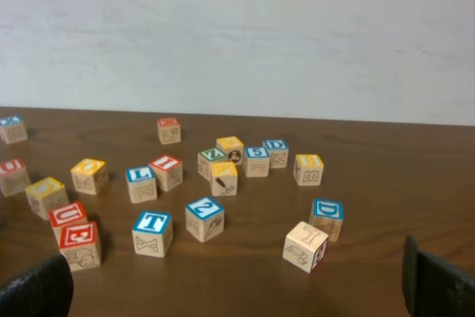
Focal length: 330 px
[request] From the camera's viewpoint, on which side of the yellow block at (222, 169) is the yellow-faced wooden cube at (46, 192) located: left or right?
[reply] left
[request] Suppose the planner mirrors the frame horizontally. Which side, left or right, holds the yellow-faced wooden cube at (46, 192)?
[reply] right
